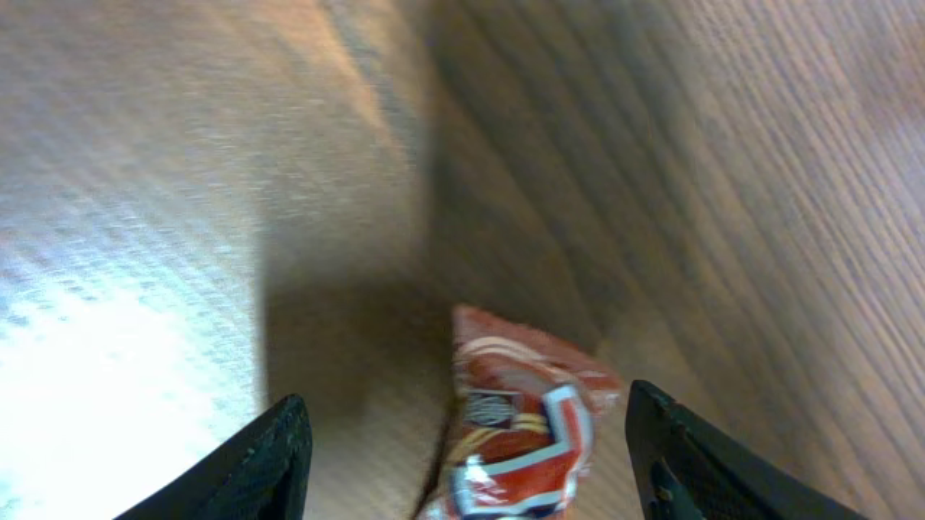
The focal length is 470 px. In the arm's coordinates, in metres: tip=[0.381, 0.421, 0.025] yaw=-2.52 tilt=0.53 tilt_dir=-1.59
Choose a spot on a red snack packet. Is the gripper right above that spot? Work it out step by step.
Red snack packet: at (523, 419)
Going straight down, the gripper lands at: (421, 390)
Gap right in the image ~ 0.017 m
Gap up in the image ~ -0.001 m
Image right, in the arm's axes = (cos(yaw), sin(yaw)) = (cos(-2.52), sin(-2.52)) = (-0.813, -0.582)
Image up, in the arm's axes = (-sin(yaw), cos(yaw)) = (0.582, -0.813)
Move = gap right * image right + gap up * image up = 0.017 * (-0.813, -0.582) + (-0.001) * (0.582, -0.813) = (-0.014, -0.009) m
Target = tip + move = (0.381, 0.421) + (-0.014, -0.009) = (0.367, 0.412) m
Length of the move = sqrt((-0.014)**2 + (-0.009)**2) = 0.017 m
Lined up (within 0.02 m)? 0.017 < 0.02, so yes
